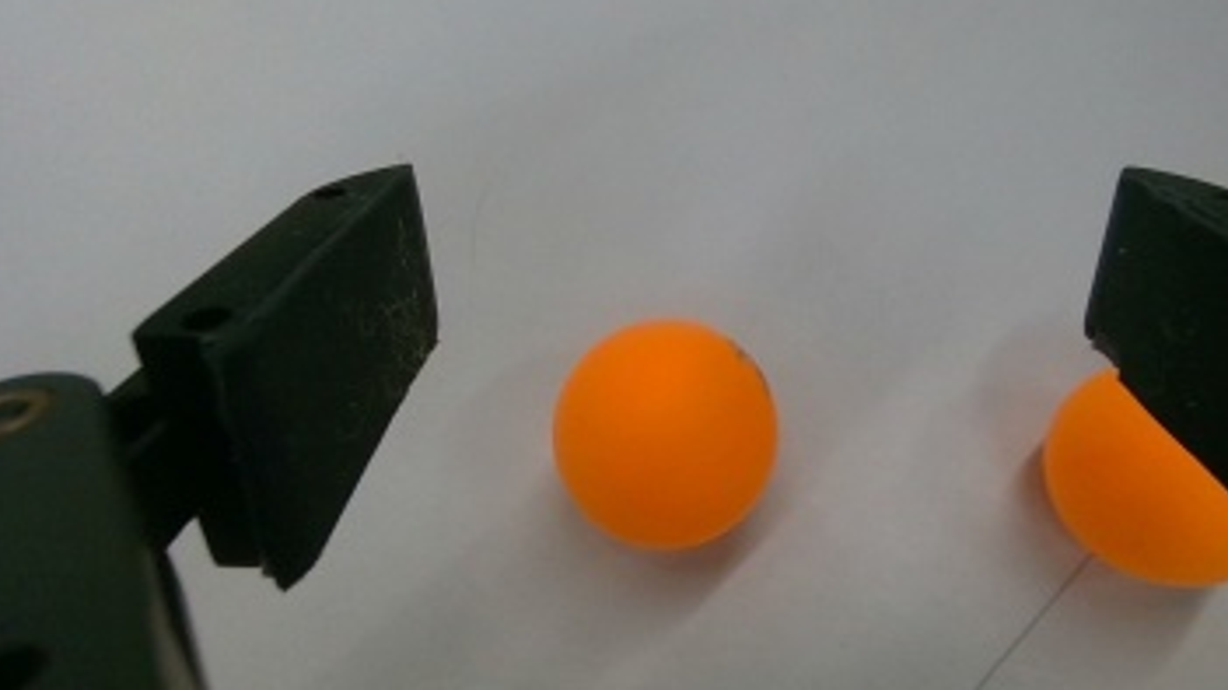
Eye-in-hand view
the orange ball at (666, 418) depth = 12.2 cm
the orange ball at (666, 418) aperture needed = 3.7 cm
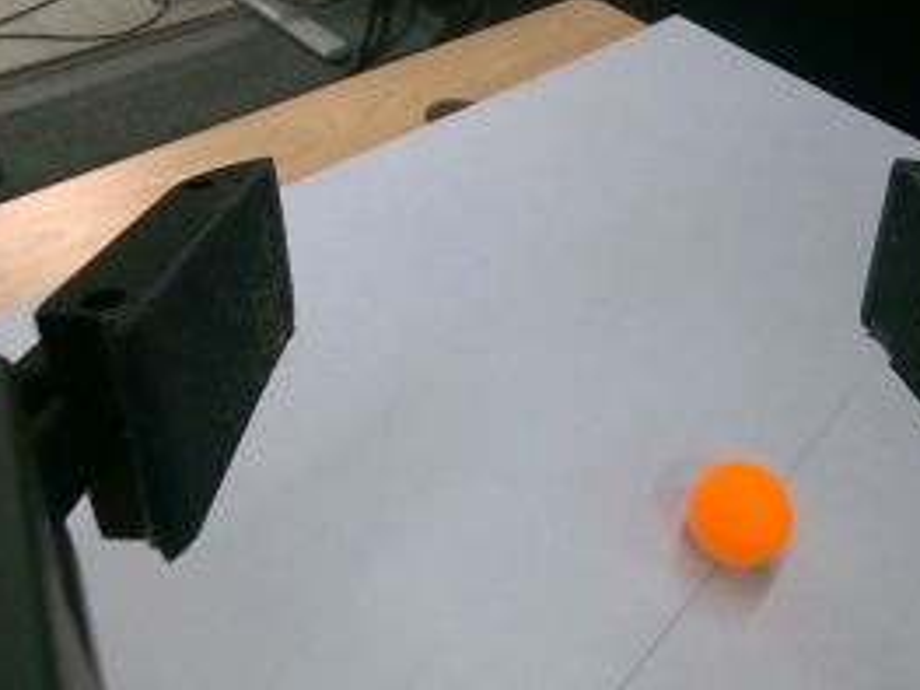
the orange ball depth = 28.7 cm
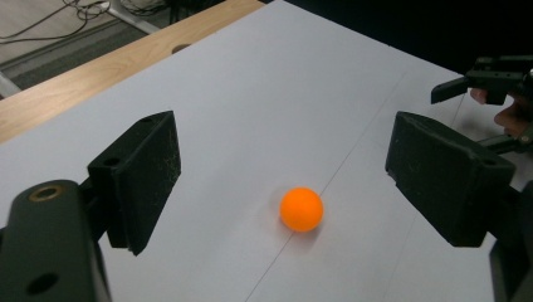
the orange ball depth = 24.0 cm
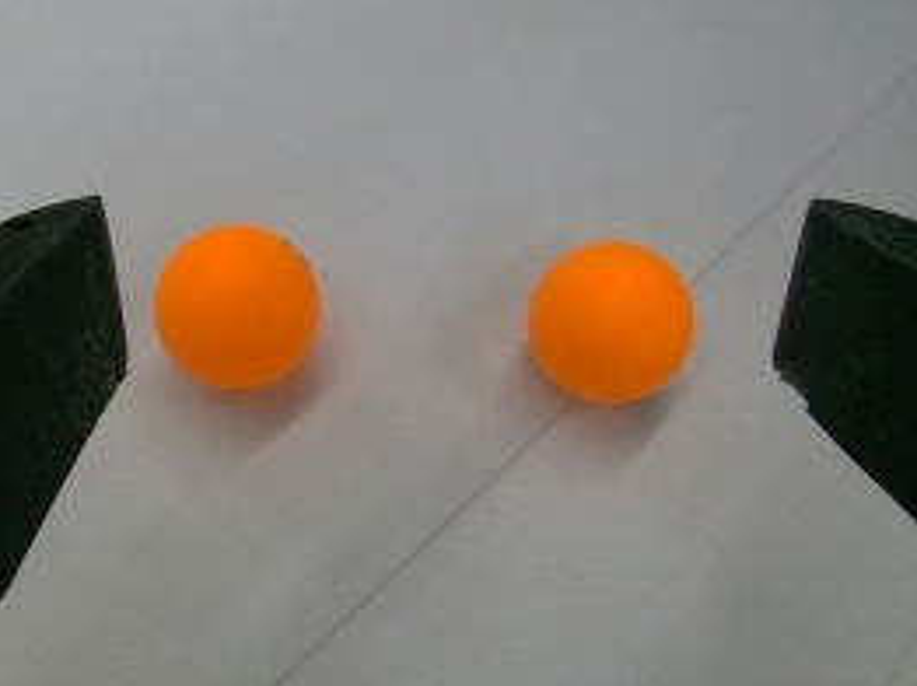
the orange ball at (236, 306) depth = 17.1 cm
